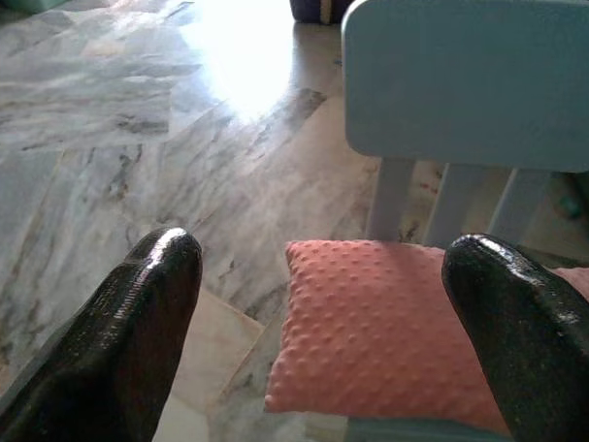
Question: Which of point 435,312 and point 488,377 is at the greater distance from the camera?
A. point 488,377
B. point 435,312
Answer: B. point 435,312

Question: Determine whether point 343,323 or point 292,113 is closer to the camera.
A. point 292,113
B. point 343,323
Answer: B. point 343,323

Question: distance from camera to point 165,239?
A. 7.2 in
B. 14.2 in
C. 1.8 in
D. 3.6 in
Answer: D. 3.6 in

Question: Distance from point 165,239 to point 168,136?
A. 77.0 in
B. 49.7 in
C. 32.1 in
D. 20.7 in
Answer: B. 49.7 in

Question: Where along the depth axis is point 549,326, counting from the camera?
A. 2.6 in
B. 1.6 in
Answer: A. 2.6 in

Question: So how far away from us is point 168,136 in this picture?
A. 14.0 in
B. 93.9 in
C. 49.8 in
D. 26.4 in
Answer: C. 49.8 in

